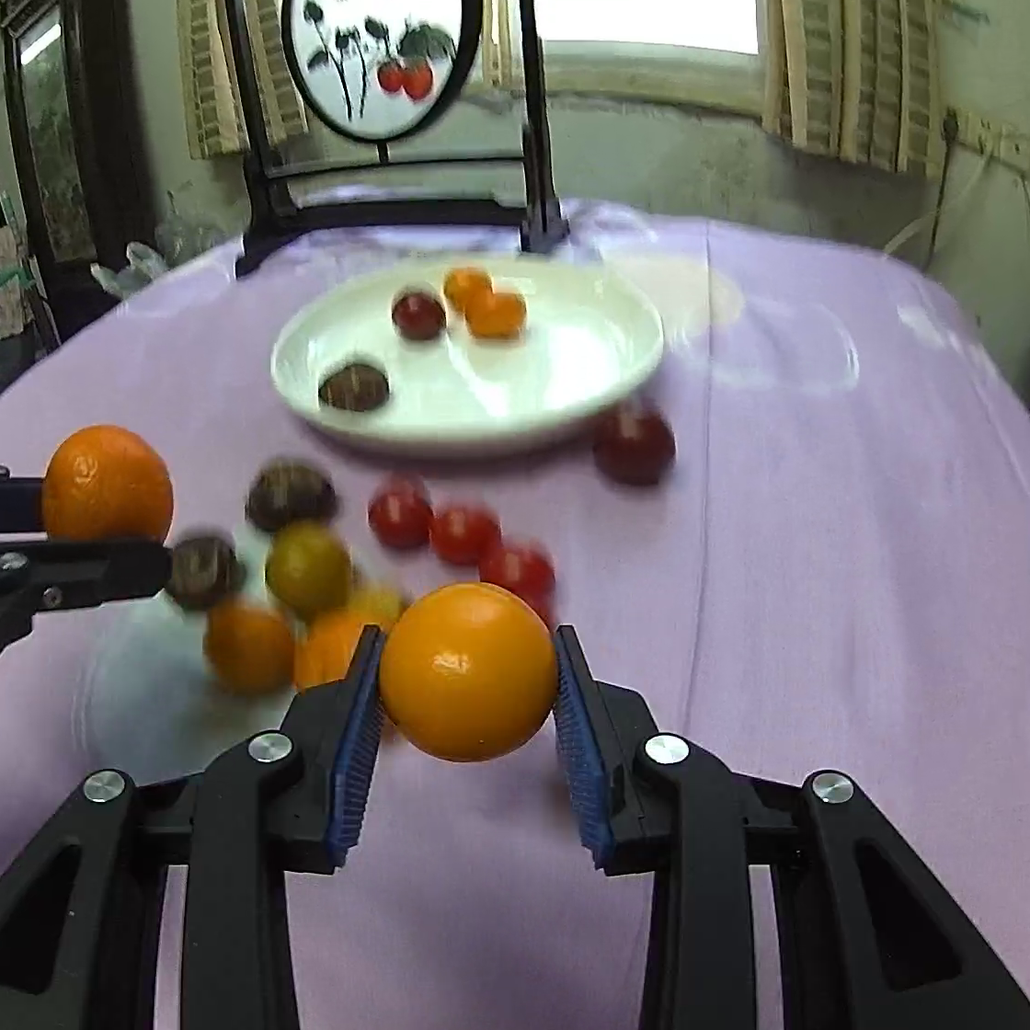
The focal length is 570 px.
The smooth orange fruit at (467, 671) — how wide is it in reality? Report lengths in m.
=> 0.034 m
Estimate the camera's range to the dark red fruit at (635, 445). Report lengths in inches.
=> 10.4 in
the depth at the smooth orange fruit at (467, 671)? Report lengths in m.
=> 0.098 m
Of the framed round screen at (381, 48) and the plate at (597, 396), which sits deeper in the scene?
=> the framed round screen
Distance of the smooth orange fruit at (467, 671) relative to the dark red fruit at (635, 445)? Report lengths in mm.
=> 193 mm
